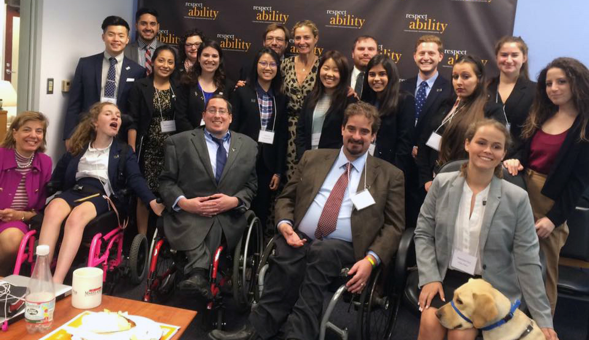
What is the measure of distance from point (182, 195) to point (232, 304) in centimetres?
77

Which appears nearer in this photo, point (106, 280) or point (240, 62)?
point (106, 280)

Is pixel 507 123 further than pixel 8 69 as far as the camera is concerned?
No

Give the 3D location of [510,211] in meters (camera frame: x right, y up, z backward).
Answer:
(0.95, -0.18, -2.22)

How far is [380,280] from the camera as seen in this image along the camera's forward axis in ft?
8.17

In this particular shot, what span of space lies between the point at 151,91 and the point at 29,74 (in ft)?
3.14

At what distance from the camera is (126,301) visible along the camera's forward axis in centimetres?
211

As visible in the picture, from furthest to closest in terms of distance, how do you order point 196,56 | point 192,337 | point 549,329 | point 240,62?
point 240,62
point 196,56
point 192,337
point 549,329

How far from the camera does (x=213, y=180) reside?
9.62ft

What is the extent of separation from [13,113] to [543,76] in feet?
13.1

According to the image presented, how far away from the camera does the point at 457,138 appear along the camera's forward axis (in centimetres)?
280

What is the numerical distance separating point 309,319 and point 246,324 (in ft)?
1.44

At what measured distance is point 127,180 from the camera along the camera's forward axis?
10.4 ft

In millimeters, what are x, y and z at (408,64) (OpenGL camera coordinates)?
(959, 882, -4238)

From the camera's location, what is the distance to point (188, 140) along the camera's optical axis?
9.80 ft

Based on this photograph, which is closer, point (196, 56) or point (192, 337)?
point (192, 337)

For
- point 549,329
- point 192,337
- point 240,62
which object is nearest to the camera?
point 549,329

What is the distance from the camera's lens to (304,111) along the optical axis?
3.44 meters

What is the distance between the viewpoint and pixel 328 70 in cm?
331

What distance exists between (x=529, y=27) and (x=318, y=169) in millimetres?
2303

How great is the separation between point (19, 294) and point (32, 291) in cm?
10

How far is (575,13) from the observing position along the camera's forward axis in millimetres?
3795

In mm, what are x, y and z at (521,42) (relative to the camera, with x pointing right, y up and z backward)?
(1410, 793, -3137)
